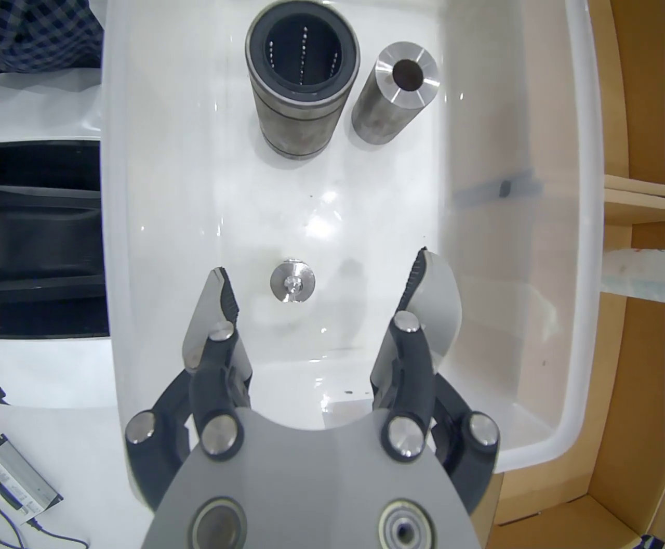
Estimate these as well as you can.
Is the surface at [215, 198] farther from the camera than the surface at [566, 308]?
yes

Is the surface at [514, 492] farther from the camera than the surface at [365, 377]?
yes

Is the surface at [575, 290] farther from the camera than the surface at [196, 16]?
no

I want to know how far the surface at [350, 87] is from the camera. Roughly is fine. Spell it out.
eleven centimetres

Determine the distance from the surface at [566, 308] to the surface at [215, 198]. Roughly is fine. Spell it out.
twenty-one centimetres

How far does the surface at [575, 290] sit from the surface at [350, 87]? Roughly is fine. Spell it out.
fourteen centimetres

